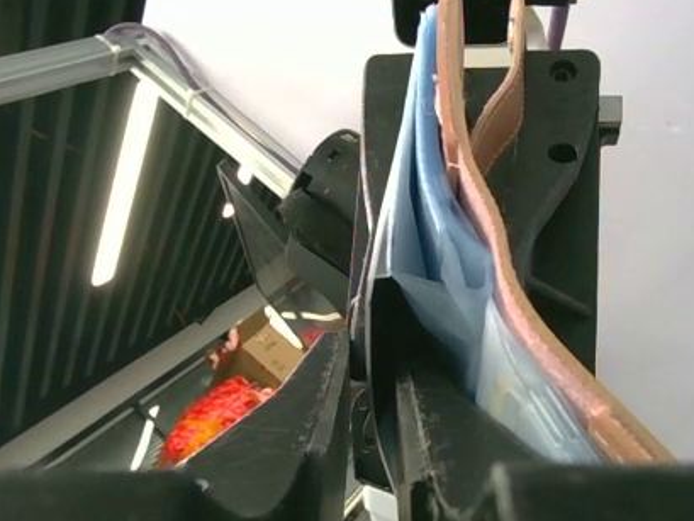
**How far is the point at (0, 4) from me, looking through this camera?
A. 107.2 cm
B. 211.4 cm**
B. 211.4 cm

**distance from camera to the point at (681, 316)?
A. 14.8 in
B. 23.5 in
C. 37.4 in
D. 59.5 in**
B. 23.5 in

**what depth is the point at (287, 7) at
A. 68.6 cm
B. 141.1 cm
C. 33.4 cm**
A. 68.6 cm

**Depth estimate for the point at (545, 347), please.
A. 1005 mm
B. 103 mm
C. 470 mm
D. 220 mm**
B. 103 mm

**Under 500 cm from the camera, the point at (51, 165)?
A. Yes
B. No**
A. Yes

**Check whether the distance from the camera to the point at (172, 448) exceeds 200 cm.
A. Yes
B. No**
A. Yes

